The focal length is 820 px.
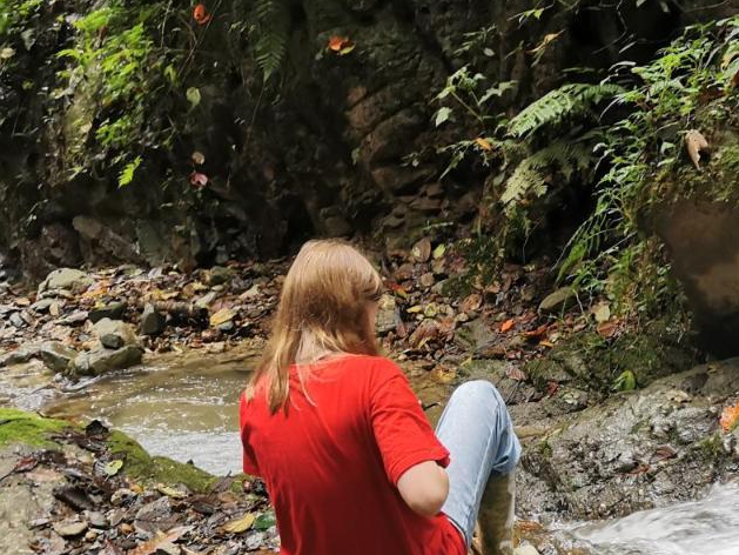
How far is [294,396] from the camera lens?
2.30 metres

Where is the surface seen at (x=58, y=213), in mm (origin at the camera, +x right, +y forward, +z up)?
(-4251, 12023, 852)

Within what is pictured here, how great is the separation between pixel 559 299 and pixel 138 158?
20.2 ft

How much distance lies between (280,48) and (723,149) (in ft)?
17.8

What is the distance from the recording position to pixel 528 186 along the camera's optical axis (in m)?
6.38

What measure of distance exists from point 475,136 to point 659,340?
126 inches

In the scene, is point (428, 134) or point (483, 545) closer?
point (483, 545)

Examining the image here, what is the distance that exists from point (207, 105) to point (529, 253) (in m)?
4.73

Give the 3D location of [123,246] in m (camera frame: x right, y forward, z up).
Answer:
(-3.16, 11.24, 0.38)

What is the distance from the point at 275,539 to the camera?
379cm

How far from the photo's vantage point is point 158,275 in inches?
411

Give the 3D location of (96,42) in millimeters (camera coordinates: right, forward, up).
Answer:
(-3322, 10863, 2872)

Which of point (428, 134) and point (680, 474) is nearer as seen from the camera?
point (680, 474)

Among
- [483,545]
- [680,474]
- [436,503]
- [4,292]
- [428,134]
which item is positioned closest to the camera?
[436,503]

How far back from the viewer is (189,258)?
10405 mm

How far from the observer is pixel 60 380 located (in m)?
8.27

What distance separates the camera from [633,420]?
14.6ft

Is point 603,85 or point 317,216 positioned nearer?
point 603,85

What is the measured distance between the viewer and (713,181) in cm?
421

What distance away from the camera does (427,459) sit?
2042 millimetres

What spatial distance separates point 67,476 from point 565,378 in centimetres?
315

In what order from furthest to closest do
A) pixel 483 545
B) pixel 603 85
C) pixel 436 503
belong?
1. pixel 603 85
2. pixel 483 545
3. pixel 436 503

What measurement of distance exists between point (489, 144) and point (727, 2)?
84.2 inches
